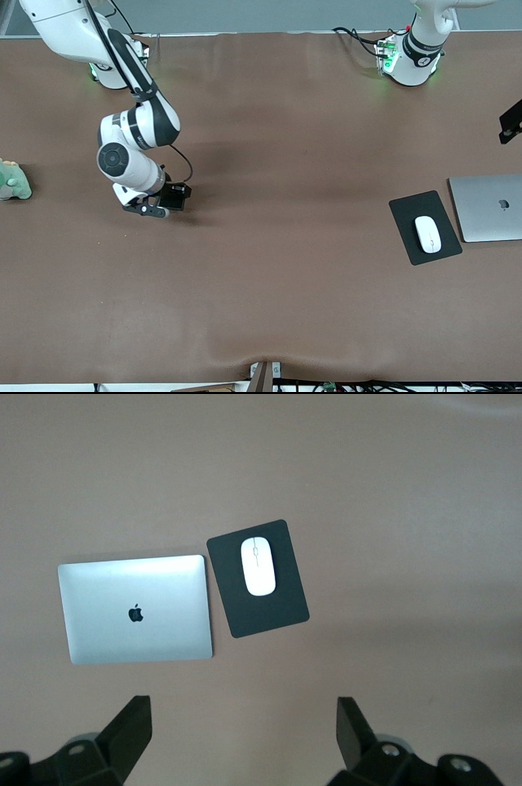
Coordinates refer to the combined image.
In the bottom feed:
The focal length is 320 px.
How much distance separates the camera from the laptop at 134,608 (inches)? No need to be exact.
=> From where the picture was taken, the laptop at 134,608 is about 25 inches away.
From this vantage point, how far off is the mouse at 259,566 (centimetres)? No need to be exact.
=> From the lens, the mouse at 259,566 is about 61 centimetres away.
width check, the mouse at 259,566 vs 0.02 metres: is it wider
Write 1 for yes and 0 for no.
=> 1
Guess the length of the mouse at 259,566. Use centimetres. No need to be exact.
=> The estimated length of the mouse at 259,566 is 11 centimetres.
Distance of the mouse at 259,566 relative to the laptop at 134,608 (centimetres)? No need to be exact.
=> Between the laptop at 134,608 and the mouse at 259,566, the distance is 27 centimetres.
